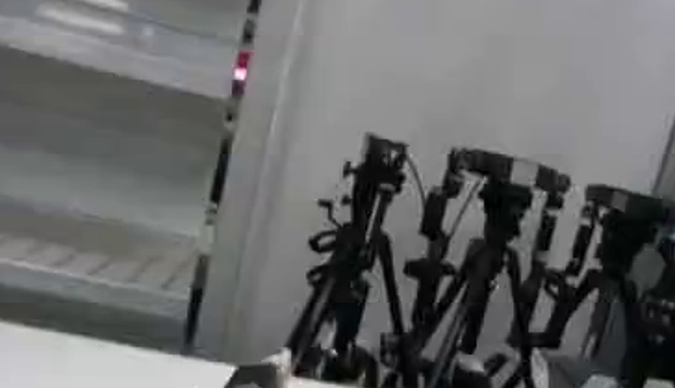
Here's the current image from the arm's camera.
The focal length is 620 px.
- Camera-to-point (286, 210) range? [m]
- 1.51 metres
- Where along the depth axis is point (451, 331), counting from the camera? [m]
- 1.17 metres
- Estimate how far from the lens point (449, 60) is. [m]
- 1.54 metres
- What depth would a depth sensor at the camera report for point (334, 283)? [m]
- 1.11 metres
